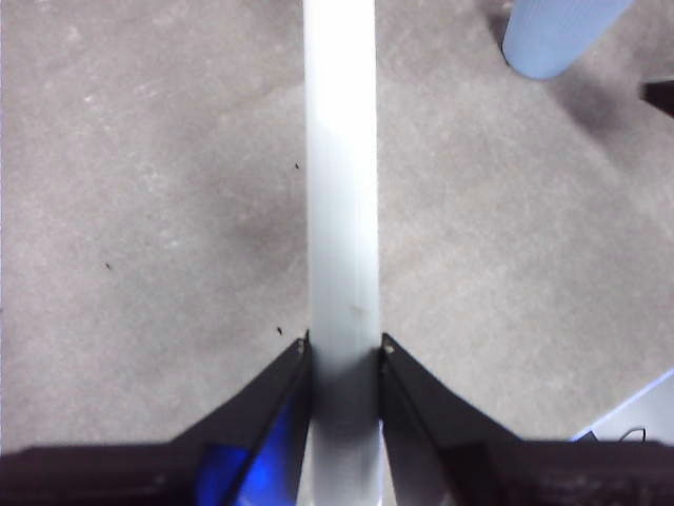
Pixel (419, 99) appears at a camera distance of 37.3 cm.
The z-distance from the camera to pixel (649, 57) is 39.4 cm.
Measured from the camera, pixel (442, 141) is 36.2 cm away.
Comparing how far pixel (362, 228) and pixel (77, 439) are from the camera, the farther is pixel (77, 439).
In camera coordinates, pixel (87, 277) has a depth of 32.2 cm.
